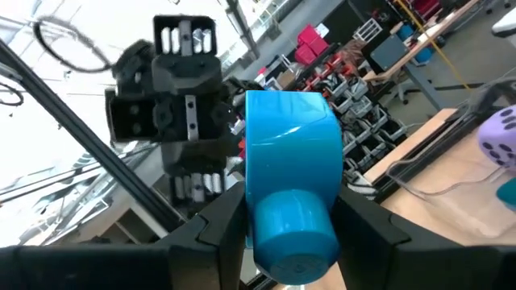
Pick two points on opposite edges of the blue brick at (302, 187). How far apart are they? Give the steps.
Physical size ≈ 3.1 cm
Edges: (245, 187), (340, 187)
Size in pixels = 340 - 245 = 95 px
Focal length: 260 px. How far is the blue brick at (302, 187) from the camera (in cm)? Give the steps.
Distance = focal length · physical size / size in pixels = 260 · 3.1 / 95 = 8.5 cm
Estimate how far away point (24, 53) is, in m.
2.512
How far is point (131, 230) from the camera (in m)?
4.830
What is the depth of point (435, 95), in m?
2.388
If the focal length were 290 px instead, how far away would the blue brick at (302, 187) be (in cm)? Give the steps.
Distance = focal length · physical size / size in pixels = 290 · 3.1 / 95 = 9.5 cm
